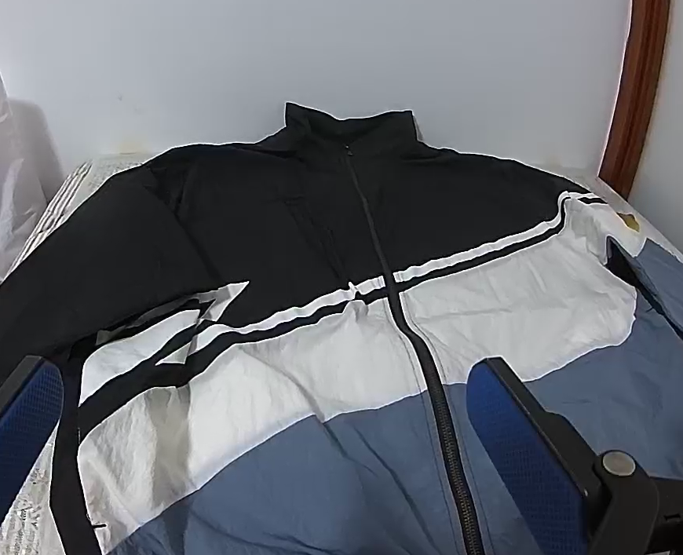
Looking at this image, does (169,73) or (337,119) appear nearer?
(169,73)

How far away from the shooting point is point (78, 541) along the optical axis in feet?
0.763

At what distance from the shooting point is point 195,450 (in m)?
0.311

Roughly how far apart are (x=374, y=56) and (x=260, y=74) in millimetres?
171

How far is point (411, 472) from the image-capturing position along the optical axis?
316mm

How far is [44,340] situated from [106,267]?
0.350 feet

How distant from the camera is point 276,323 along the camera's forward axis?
0.424 meters

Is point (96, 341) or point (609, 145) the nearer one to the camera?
point (96, 341)

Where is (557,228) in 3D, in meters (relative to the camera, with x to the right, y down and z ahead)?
(0.295, -0.058, 0.609)

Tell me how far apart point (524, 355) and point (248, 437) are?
256 mm

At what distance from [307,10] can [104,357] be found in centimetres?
53.1

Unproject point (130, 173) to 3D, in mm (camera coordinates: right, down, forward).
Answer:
(-273, -132, 577)

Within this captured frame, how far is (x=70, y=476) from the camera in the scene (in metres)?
0.264

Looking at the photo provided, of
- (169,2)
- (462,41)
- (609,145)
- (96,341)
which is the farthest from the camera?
(609,145)

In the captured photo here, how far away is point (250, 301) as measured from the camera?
0.447 meters

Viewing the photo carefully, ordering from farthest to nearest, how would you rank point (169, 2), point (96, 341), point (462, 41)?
point (462, 41), point (169, 2), point (96, 341)

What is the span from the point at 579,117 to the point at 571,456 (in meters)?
0.861

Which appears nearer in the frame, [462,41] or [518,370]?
[518,370]

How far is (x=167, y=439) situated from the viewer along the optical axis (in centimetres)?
30.9

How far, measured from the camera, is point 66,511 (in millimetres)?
247

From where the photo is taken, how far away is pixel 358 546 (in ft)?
0.879

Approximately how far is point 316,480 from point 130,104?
59.8 centimetres

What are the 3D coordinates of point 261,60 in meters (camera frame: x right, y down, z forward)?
(-0.110, -0.311, 0.638)
